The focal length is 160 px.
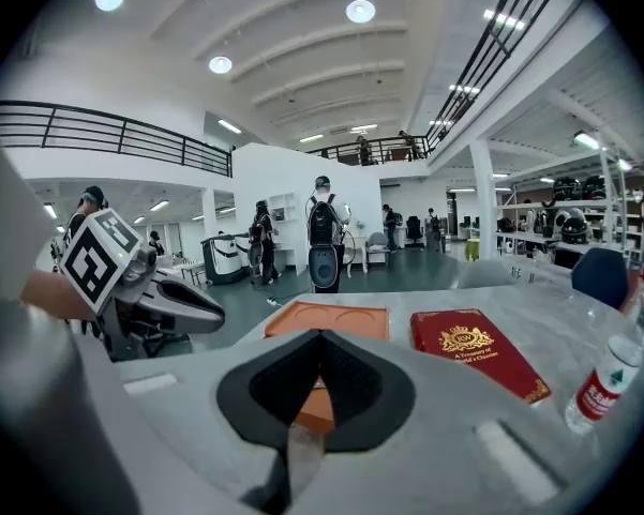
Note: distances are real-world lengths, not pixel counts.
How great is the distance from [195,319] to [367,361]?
18.5cm

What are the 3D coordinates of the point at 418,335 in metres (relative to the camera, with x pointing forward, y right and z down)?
(0.287, 0.197, 0.162)

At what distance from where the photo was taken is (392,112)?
416.7cm

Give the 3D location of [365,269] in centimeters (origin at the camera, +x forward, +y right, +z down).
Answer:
(310.7, 85.8, 23.4)

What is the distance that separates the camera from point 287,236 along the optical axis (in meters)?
3.724

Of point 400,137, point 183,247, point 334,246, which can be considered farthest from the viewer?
point 183,247

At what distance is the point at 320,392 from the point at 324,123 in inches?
273.53

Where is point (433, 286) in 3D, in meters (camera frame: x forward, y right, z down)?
(2.107, 1.642, 0.439)

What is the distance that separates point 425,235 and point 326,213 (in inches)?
177.64

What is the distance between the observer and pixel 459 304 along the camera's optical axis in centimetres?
41.7

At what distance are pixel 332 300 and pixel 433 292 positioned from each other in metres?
0.384

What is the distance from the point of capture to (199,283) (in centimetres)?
343.5

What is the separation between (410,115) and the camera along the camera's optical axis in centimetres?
361.7

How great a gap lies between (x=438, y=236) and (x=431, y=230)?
0.285m

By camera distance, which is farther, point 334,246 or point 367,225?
point 367,225

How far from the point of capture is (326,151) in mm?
4682

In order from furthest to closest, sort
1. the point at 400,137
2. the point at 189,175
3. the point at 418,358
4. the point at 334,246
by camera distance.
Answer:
the point at 400,137
the point at 189,175
the point at 334,246
the point at 418,358

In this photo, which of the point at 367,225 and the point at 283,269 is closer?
the point at 367,225

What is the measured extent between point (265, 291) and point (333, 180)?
2637 mm

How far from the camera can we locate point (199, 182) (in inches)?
128.25

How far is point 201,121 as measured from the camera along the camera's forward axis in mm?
3007

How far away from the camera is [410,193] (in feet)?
14.913

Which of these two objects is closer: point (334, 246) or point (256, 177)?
point (334, 246)
